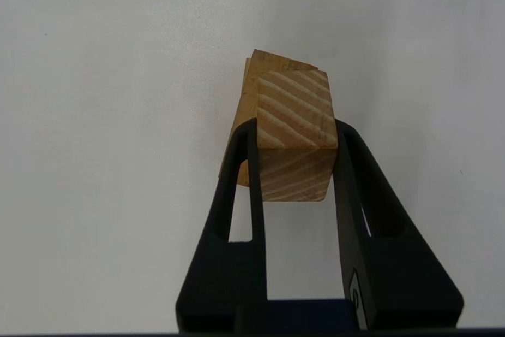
the triangular block width, estimated	26mm
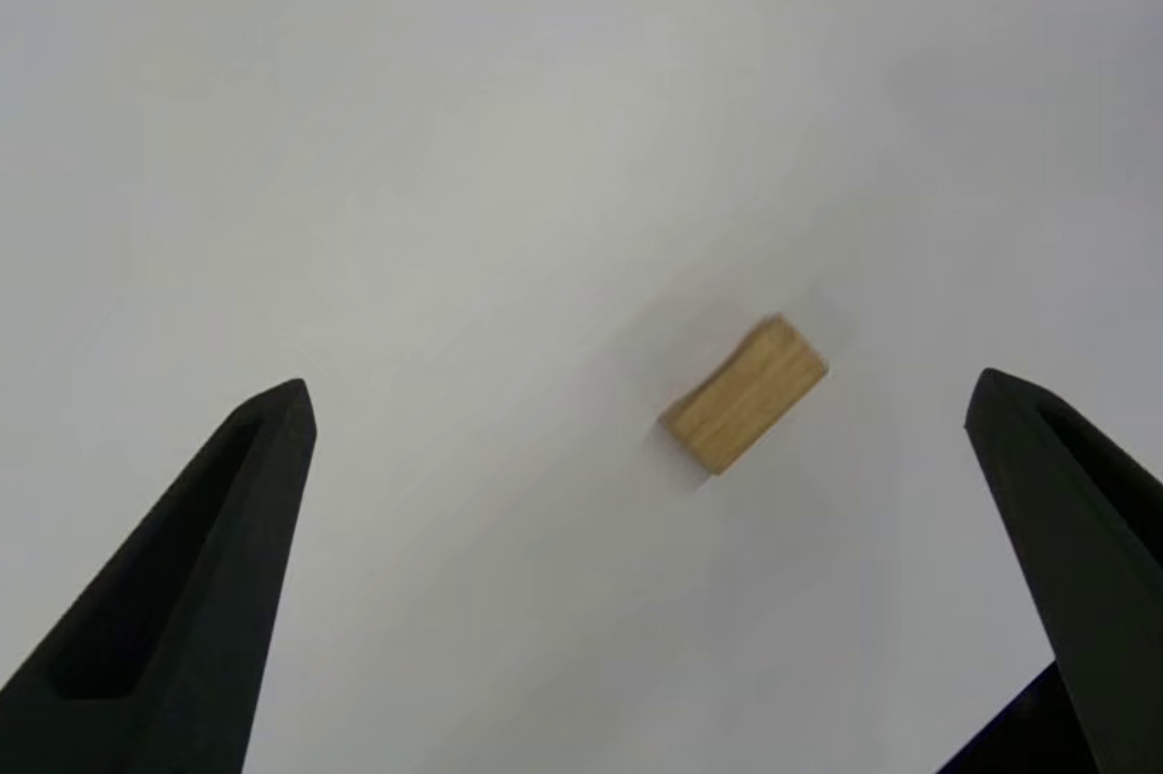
the arched block width, estimated	30mm
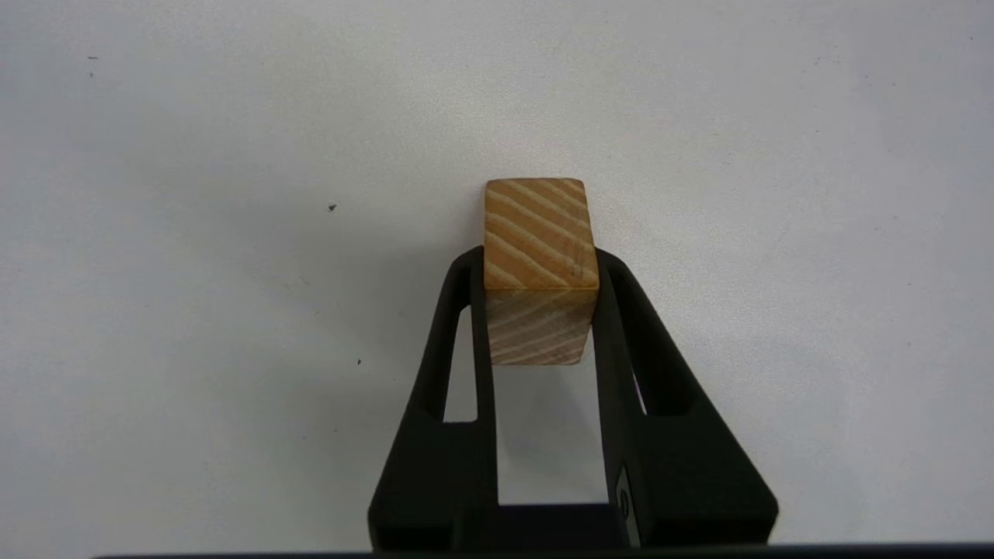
the triangular building block width, estimated	25mm
